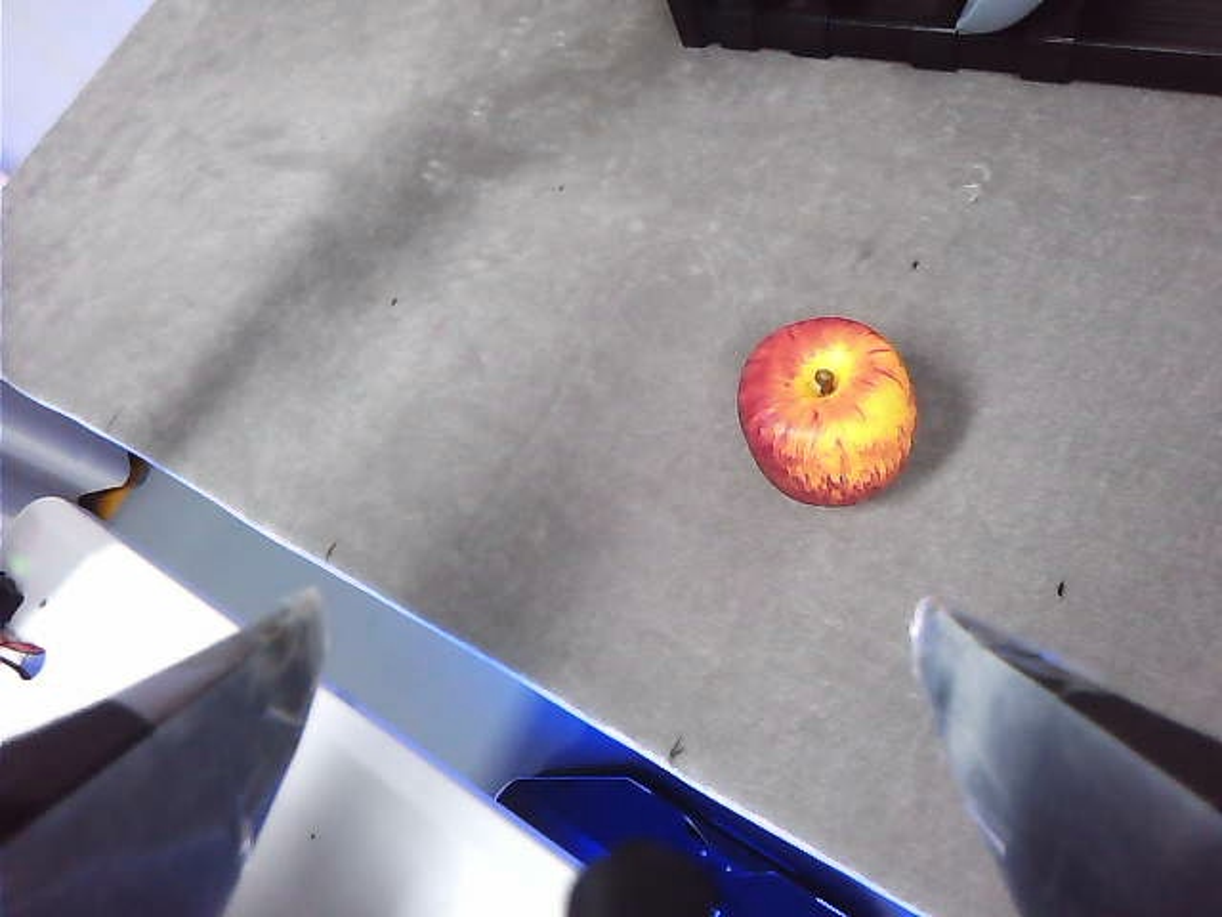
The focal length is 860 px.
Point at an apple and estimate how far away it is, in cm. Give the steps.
Position in the image: (825, 386)
Edges: (799, 321), (858, 501)
Apparent span = sqrt((858 - 799)**2 + (501 - 321)**2) = 189 px
Actual span ~ 7.5 cm
Distance = focal length * actual span / apparent span = 860 * 7.5 / 189 = 34.1 cm
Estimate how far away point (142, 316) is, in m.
0.61
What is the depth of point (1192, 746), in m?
0.09
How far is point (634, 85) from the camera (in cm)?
53.1
